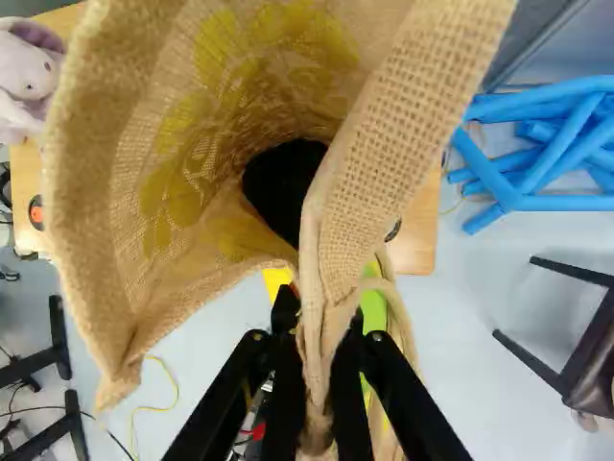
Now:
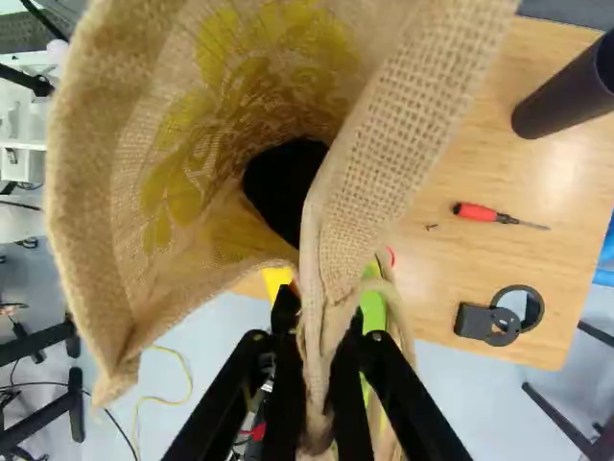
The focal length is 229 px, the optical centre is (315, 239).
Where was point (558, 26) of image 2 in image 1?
out of view
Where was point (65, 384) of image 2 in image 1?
[62, 407]
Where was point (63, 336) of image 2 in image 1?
[54, 359]
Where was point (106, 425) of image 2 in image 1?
[105, 442]
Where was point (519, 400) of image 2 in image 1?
[492, 347]
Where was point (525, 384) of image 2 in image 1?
[495, 331]
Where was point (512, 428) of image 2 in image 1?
[492, 378]
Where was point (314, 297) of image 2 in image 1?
moved
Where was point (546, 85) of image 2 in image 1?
out of view
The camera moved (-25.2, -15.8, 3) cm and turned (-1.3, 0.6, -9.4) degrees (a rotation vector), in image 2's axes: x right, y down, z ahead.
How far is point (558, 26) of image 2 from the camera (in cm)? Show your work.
In image 1: out of view, so can't triangulate
Depth by eye ≈ 36.2 cm
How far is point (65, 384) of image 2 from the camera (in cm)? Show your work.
In image 1: (62, 407)
Lens distortion: too large to triangulate
Depth by eye ≈ 152.8 cm
